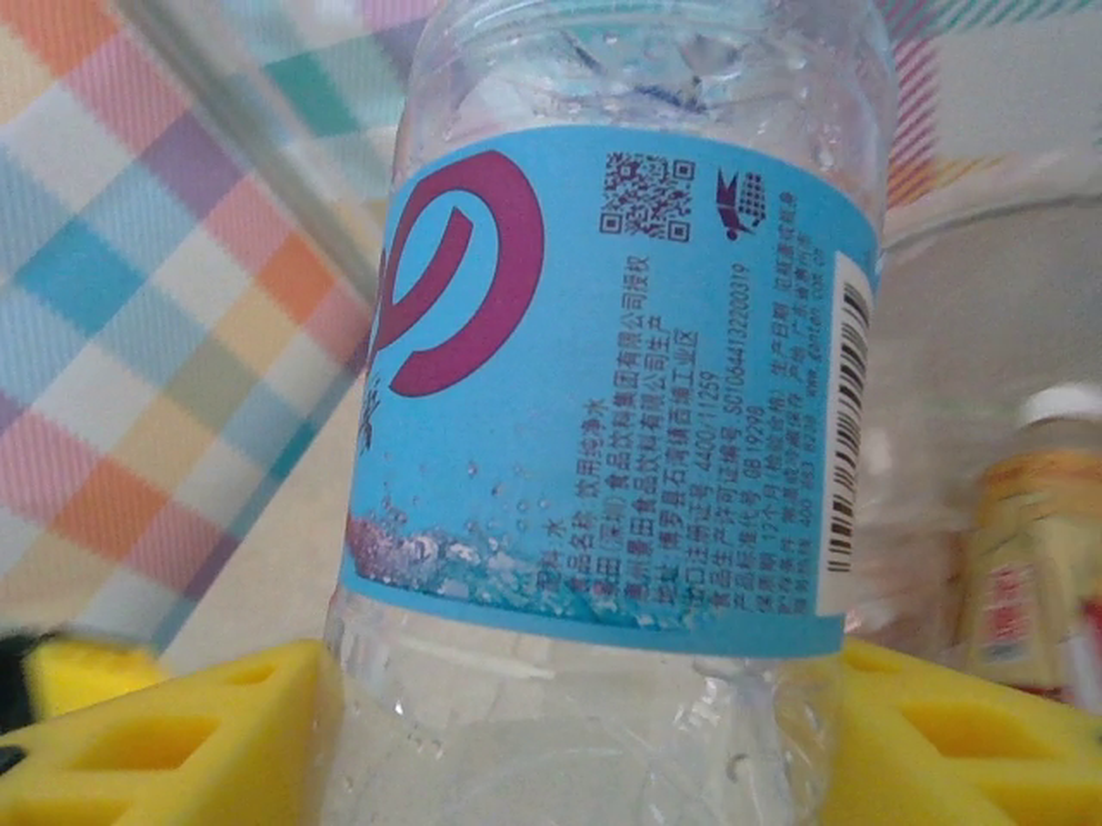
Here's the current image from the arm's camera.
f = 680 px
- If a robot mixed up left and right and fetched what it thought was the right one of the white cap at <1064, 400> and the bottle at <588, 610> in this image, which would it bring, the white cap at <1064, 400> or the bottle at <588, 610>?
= the bottle
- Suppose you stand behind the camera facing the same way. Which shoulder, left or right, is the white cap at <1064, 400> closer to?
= right
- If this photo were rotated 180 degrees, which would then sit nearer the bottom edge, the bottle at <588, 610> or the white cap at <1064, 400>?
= the white cap
